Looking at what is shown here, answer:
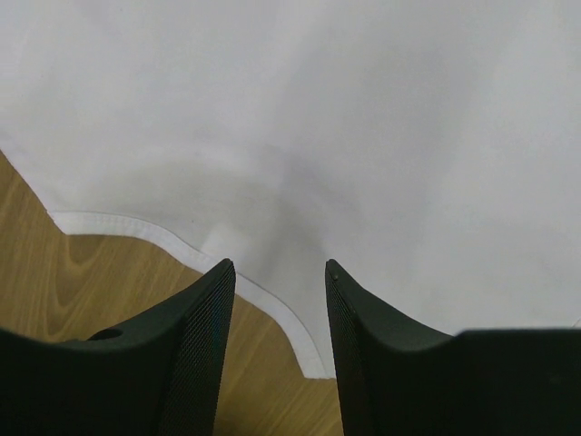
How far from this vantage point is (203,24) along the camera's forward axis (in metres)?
0.187

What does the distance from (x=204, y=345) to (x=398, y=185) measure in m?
0.144

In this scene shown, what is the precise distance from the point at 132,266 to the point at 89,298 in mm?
43

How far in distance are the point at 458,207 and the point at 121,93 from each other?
0.203 meters

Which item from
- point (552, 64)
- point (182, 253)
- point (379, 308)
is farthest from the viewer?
point (182, 253)

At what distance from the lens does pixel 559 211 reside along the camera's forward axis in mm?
192

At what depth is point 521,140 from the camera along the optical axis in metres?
0.189

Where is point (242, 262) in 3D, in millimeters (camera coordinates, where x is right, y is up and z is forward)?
(-32, -25, 224)

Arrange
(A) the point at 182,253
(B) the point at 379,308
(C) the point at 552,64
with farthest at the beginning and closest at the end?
(A) the point at 182,253 → (C) the point at 552,64 → (B) the point at 379,308

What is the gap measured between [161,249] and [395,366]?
0.202 meters

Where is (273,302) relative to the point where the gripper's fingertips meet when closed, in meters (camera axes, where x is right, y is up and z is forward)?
(-0.007, -0.035, 0.080)

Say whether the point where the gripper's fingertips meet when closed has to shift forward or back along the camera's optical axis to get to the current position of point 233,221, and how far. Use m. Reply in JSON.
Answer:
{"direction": "forward", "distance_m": 0.067}

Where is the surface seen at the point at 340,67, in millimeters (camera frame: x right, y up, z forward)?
(25, 82, 188)

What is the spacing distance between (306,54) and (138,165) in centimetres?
11.6

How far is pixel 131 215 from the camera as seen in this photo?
8.71 inches

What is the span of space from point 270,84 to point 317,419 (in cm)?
22.5

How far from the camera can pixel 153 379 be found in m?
0.066

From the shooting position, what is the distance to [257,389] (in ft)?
0.818

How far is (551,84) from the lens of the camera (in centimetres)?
18.0

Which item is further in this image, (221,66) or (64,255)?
(64,255)

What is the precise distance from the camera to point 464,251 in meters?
0.204

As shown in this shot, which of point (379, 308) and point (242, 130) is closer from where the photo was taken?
point (379, 308)

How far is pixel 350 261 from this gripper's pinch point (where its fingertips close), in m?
0.079

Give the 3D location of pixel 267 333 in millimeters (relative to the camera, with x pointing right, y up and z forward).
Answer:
(-17, -74, 236)

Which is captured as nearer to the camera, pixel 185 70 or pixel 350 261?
pixel 185 70

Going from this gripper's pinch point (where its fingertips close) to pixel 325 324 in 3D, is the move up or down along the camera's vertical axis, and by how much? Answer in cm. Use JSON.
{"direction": "down", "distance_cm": 5.0}

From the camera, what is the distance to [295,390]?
9.72 inches
